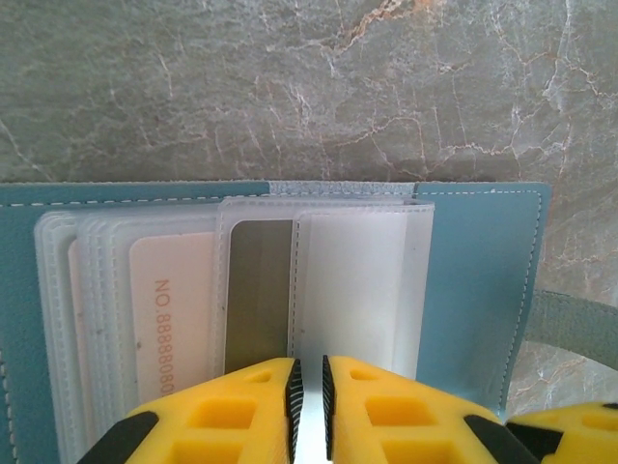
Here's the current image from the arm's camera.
How far away does the point at x=156, y=143 sit from the point where this was shot? A rough figure will do.
Answer:
3 inches.
Give me the range from the camera to the point at x=117, y=70. A rough figure will do.
Answer:
3 inches.
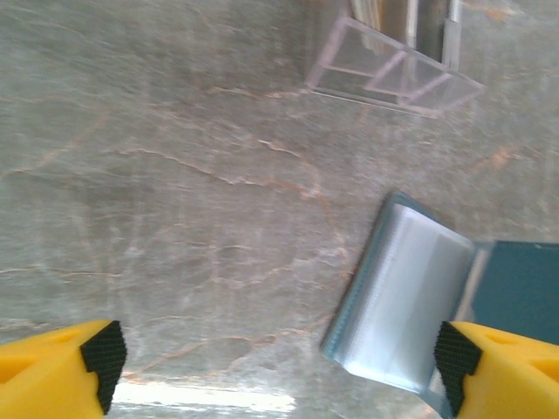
How far away does the point at x=187, y=50 sit from the point where this was shot? A rough figure will do.
Answer:
6 inches.
Give me the range from the camera to the point at x=105, y=369. A rough figure will do.
Answer:
3 inches.
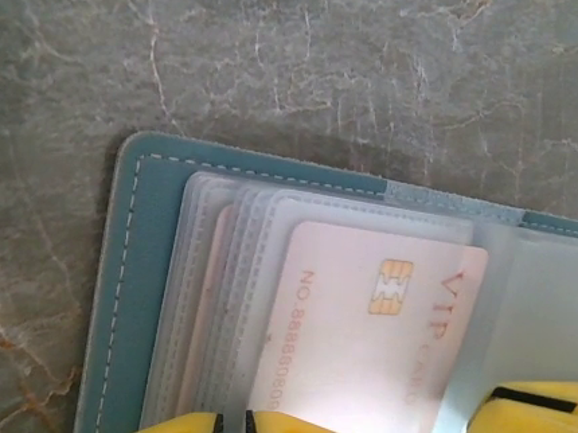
How far away does the point at x=219, y=23 sit from the point where this was shot? A rough figure will do.
Answer:
4 inches.
Give me the range from the camera to the point at x=522, y=362. A rough figure will do.
Answer:
6 inches.
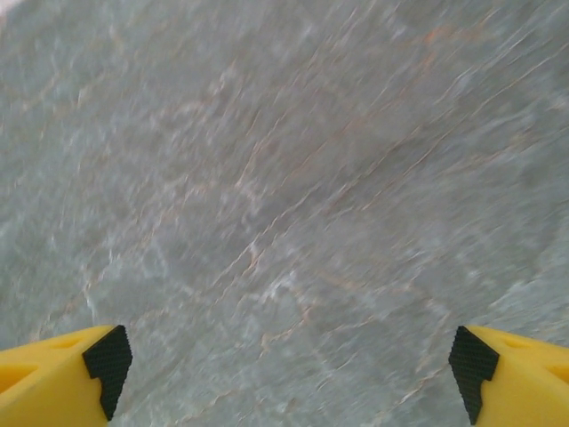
How far away does the point at x=382, y=76 sit from the point where this was shot? A rough figure will do.
Answer:
9 inches.
Give me the range from the camera to the point at x=185, y=100. A rough figure will do.
Answer:
10 inches.
